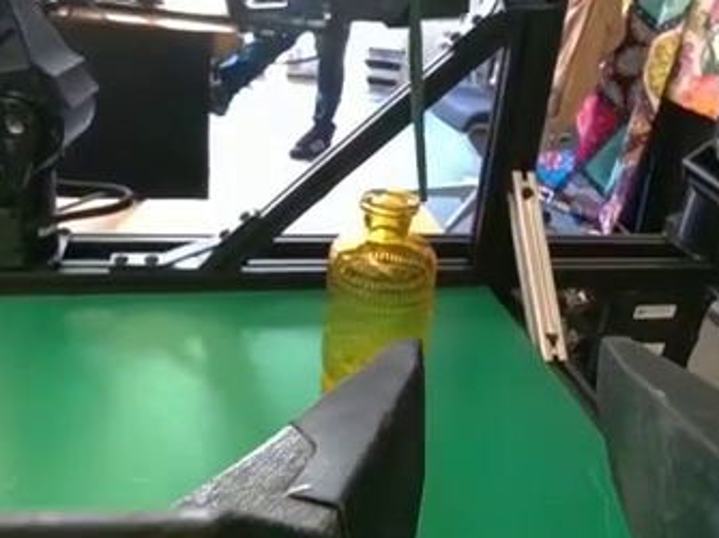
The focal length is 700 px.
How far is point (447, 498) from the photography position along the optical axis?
1.178 feet

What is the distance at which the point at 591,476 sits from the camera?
38.0cm

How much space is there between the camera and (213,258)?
0.530 meters

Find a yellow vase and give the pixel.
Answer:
[378, 288]

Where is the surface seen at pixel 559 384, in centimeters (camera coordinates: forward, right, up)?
(46.1, 13.6, -7.9)

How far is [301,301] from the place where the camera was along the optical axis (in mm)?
535

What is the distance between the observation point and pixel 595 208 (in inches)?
115.36

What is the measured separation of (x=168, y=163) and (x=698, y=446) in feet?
5.567

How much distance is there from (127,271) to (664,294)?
461 millimetres

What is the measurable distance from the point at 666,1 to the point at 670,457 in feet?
9.202

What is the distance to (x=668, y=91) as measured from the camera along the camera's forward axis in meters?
2.478

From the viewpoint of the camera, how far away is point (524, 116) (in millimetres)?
524

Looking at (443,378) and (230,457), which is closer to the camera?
(230,457)

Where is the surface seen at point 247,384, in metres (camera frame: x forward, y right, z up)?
(0.438, -0.066, -0.070)

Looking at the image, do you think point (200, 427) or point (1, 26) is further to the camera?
point (1, 26)

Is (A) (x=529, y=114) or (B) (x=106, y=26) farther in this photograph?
(B) (x=106, y=26)

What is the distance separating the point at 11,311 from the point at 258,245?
0.166 m

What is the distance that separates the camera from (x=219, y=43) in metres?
1.615
